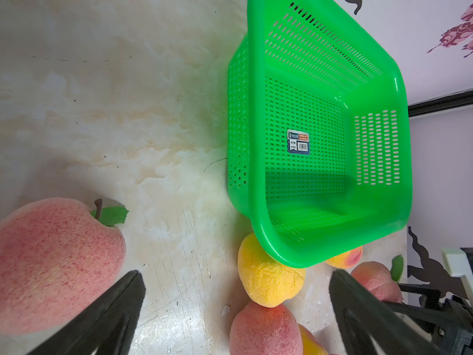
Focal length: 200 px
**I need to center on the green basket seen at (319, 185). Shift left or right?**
Going by the photo, right.

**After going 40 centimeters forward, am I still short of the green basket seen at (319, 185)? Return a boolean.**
false

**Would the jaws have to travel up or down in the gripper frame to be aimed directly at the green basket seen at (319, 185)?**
The gripper should go down.

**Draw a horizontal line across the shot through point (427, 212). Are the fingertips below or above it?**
In the shot, the fingertips are below point (427, 212).

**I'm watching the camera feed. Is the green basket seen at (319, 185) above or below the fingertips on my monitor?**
The green basket seen at (319, 185) appears above the fingertips in the image.

